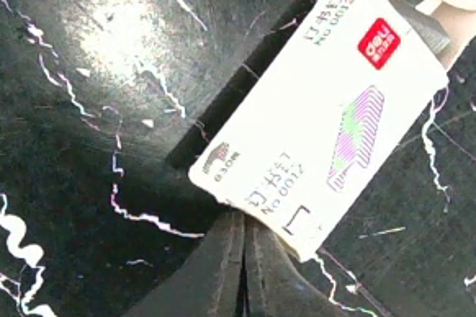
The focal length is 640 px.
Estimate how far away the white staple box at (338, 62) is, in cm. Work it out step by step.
Real span ≈ 3.2 cm
Edges: (296, 30), (414, 120)
Span in the image = √((414 − 296)² + (120 − 30)²) = 148 px
Depth = focal length × real span / span in the image = 640 × 3.2 / 148 = 13.8 cm
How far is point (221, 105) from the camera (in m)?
0.140
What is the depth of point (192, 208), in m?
0.145
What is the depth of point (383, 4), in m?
0.128
